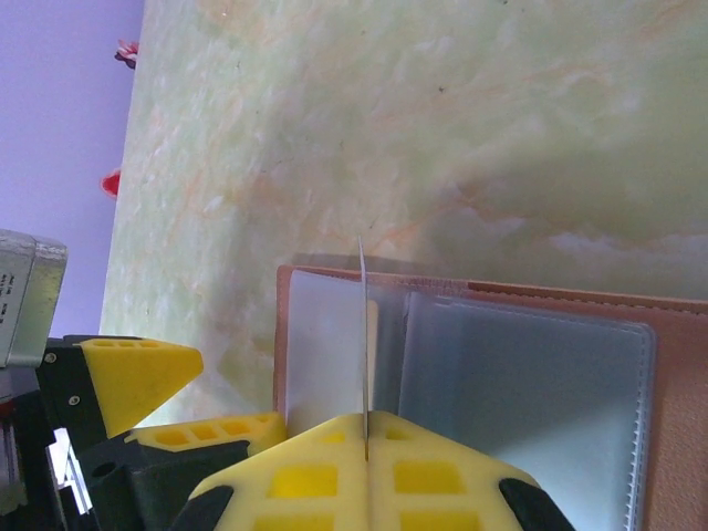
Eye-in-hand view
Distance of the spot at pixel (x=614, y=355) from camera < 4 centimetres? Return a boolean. False
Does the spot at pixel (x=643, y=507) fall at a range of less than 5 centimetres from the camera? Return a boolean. False
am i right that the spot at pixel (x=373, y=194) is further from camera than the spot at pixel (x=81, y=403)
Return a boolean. False
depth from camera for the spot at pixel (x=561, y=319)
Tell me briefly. About 10.5 centimetres from the camera.
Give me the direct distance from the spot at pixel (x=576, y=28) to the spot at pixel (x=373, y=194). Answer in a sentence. My estimate is 8.2 centimetres.
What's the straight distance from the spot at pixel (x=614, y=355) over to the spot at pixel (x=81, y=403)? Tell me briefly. About 23.6 centimetres.
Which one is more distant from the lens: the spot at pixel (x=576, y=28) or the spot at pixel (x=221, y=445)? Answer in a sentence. I think the spot at pixel (x=221, y=445).
